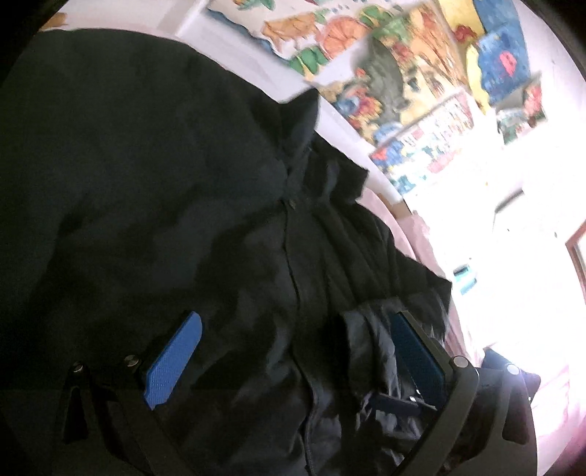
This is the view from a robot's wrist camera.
### Which has the lower depth value, the black jacket near column 165, row 183 or the surface at column 465, row 285?
The black jacket near column 165, row 183, it seems.

### Quick check: how far is the spot near column 410, row 234 from the black jacket near column 165, row 183? Answer in centimetres.
They're about 64.5 centimetres apart.

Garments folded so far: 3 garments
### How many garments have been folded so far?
3 garments

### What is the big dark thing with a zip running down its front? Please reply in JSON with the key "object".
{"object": "black jacket"}

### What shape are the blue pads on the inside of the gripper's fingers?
They look like flat, roughly rectangular pads.

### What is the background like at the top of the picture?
It's a bright, pale area with colourful cartoon-like prints in it.

